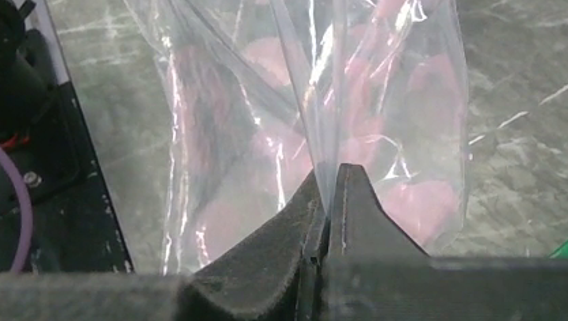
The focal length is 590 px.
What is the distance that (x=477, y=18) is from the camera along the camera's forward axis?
509 millimetres

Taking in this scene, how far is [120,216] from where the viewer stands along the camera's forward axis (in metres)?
0.482

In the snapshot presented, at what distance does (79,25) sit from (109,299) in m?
0.628

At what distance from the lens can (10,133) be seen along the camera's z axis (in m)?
0.522

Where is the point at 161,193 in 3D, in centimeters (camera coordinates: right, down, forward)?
(-9.4, 2.5, 48.5)

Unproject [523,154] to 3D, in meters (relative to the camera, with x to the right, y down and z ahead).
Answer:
(0.181, -0.004, 0.429)

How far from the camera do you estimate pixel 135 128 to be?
1.727ft

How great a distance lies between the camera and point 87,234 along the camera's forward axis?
47.8 centimetres

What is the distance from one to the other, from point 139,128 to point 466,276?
51.0 centimetres

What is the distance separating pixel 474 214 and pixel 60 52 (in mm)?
422

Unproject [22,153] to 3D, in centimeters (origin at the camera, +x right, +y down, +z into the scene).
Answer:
(-21.5, -0.8, 52.5)

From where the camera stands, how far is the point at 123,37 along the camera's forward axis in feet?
1.939

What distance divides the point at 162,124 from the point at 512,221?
0.976 ft

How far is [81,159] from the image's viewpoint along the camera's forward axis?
51.6 cm

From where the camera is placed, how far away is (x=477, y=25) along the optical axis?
1.652ft

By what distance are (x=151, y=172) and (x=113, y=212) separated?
0.138 feet

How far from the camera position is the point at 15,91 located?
49.8 centimetres
